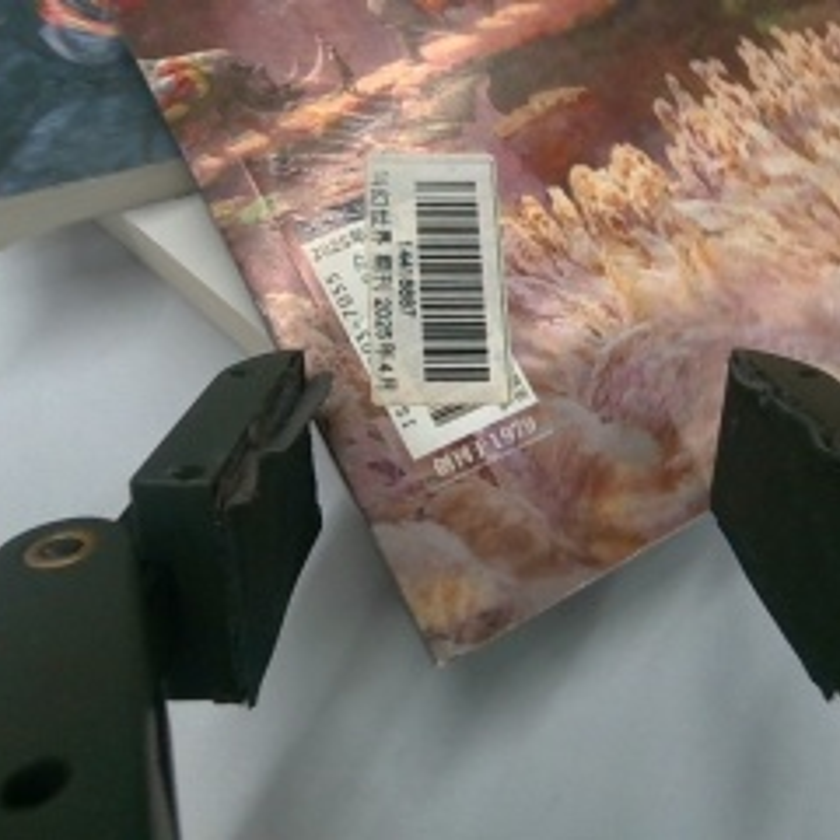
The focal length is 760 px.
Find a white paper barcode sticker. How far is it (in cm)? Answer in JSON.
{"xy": [439, 355], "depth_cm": 9.6}
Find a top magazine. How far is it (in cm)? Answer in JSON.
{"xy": [54, 152], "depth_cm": 11.8}
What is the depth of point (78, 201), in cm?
11.9
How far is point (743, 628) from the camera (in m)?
0.12
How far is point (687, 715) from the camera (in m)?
0.11
